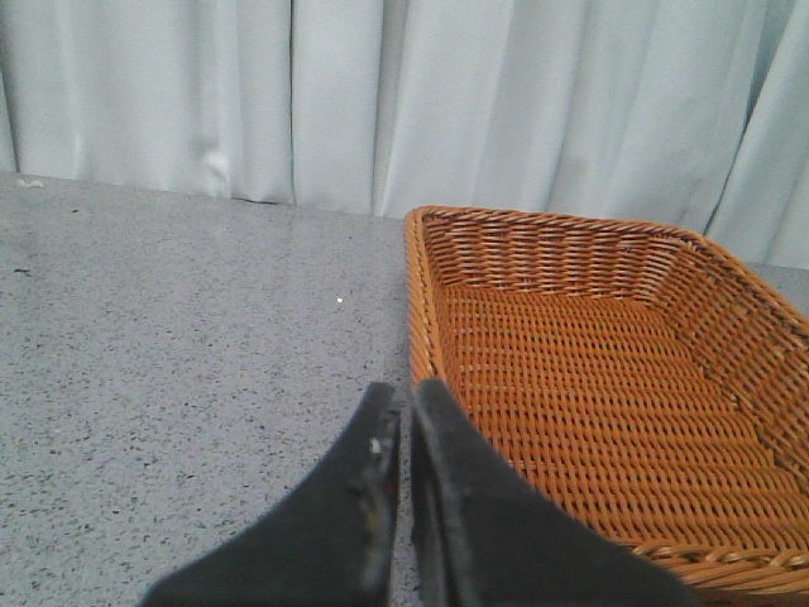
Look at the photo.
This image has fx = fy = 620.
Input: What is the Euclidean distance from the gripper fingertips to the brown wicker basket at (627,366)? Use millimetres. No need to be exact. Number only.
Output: 333
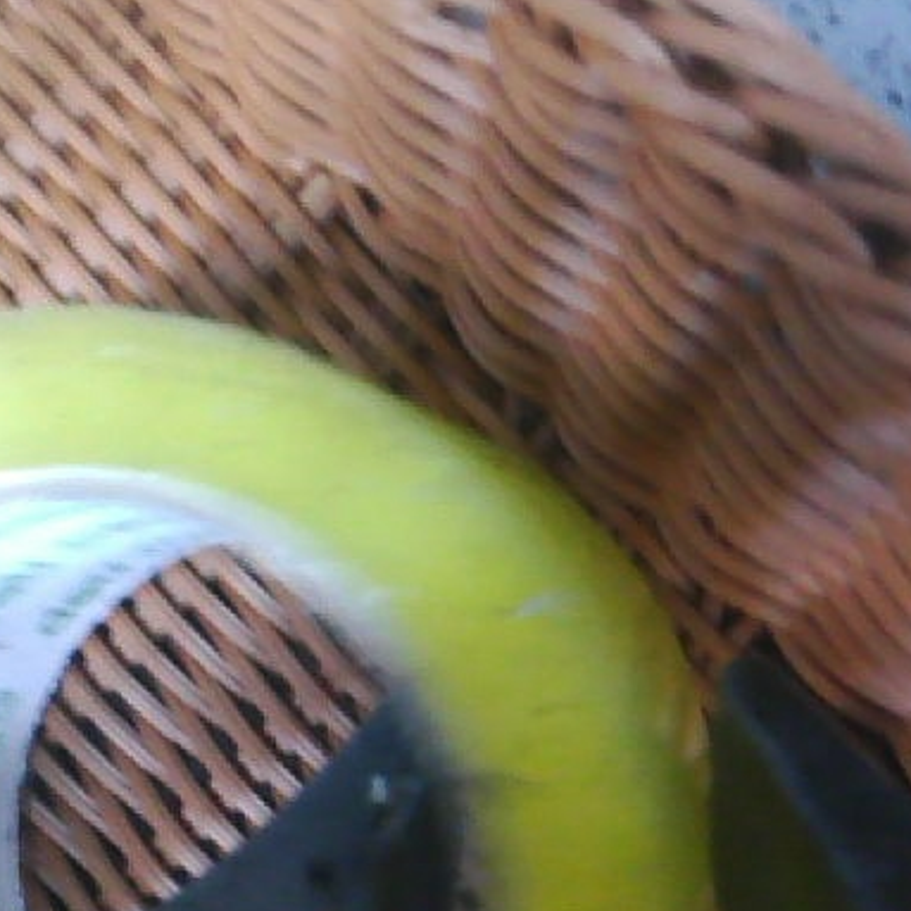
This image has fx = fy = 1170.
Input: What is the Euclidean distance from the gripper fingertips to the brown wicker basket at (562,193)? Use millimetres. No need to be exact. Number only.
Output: 64
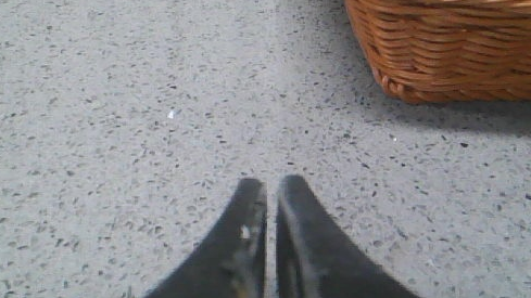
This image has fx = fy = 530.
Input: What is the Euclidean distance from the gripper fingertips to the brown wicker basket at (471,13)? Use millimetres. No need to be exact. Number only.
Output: 104
